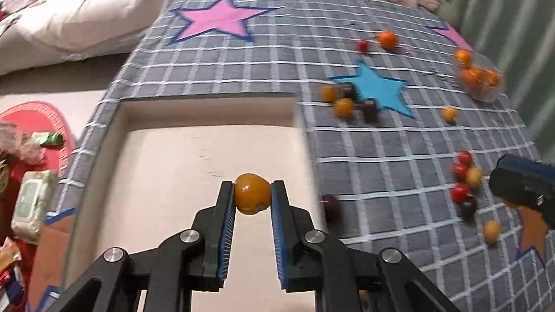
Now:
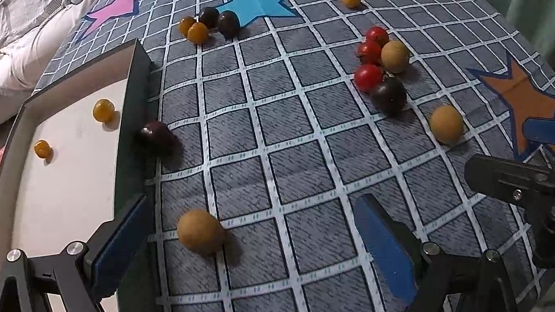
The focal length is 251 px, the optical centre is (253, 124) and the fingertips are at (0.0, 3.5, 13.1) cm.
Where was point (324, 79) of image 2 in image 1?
[434, 184]
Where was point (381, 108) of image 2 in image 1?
[461, 213]
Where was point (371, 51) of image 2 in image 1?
[463, 171]
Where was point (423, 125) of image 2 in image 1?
[480, 228]
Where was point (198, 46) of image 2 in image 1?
[341, 119]
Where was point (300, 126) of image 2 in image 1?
[420, 218]
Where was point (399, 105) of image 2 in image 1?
[473, 215]
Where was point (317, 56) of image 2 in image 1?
[430, 163]
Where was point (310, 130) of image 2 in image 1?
[425, 222]
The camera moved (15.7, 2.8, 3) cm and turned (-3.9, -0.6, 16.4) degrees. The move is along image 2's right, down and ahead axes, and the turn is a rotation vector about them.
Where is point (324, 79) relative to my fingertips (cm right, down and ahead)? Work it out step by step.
Same point in image 1: (434, 184)
Lens distortion: too large to triangulate
Depth by eye ~ 19.2 cm
Right of the camera ~ 5.6 cm
Down from the camera ~ -3.5 cm
Offset = (right, down, depth) - fingertips = (5.6, -3.5, 19.2) - (0.0, 3.5, 13.1) = (5.6, -7.0, 6.1) cm
Between the fingers? no
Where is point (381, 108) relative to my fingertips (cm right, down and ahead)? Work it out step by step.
Same point in image 1: (461, 213)
Lens distortion: too large to triangulate
Depth by eye ~ 15.4 cm
Right of the camera ~ 8.6 cm
Down from the camera ~ -1.1 cm
Offset = (right, down, depth) - fingertips = (8.6, -1.1, 15.4) - (0.0, 3.5, 13.1) = (8.6, -4.6, 2.3) cm
Between the fingers? no
